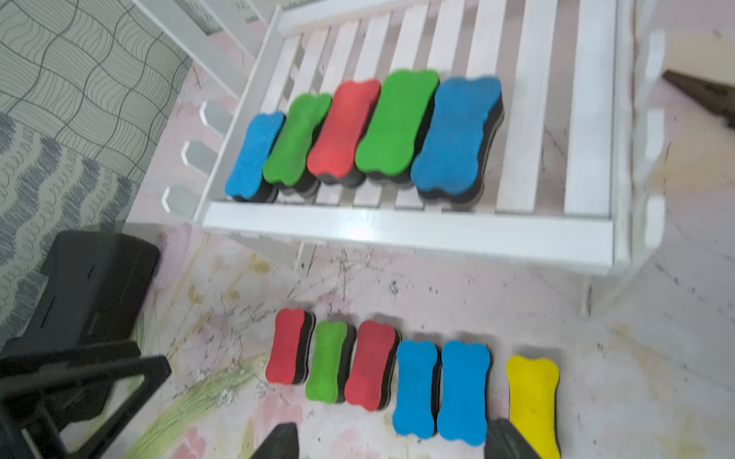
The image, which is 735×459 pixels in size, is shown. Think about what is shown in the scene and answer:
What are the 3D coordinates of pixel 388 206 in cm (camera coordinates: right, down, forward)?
(1.4, -1.3, 21.6)

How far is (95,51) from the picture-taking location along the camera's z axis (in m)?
0.620

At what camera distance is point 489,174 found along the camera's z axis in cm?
19.7

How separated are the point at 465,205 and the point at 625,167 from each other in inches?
2.90

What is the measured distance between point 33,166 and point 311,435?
582 mm

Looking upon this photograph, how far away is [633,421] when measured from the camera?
216mm

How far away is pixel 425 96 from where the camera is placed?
0.205 m

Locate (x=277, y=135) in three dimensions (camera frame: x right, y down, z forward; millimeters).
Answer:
(-67, -65, 262)

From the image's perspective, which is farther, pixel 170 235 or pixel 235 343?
pixel 170 235

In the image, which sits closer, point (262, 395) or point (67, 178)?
point (262, 395)

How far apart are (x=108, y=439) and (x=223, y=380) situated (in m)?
0.199

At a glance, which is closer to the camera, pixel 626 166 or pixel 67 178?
pixel 626 166

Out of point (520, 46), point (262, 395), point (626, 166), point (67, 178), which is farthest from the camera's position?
point (67, 178)

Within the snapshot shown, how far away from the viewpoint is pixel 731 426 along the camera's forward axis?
194 mm

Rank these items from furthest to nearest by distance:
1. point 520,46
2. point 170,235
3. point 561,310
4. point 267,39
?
point 170,235 > point 267,39 > point 561,310 > point 520,46

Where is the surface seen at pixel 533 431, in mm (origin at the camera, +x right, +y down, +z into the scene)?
(118, 133, 223)

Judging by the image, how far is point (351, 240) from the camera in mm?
204

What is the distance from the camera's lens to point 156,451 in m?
0.399

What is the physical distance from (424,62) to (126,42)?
0.662 meters

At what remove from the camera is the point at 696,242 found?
23.7 centimetres

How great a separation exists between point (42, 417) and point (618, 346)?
363 millimetres

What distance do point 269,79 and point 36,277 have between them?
525 mm

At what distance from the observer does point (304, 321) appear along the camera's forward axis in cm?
34.8
